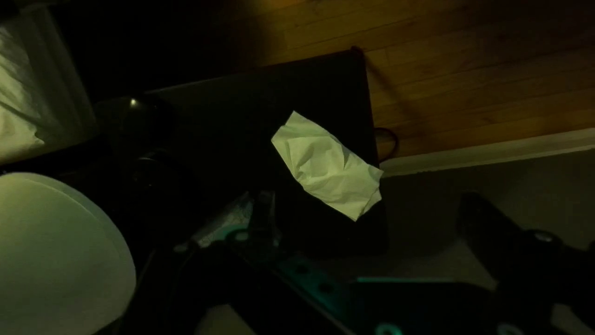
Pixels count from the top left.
Teleop here, how wide is the white tissue so I can set the jaws? Reply in plain English.
Answer: Looks like 11.0 cm.
what depth is the white tissue at
Reply in plain English.
Answer: It's 61.4 cm away.
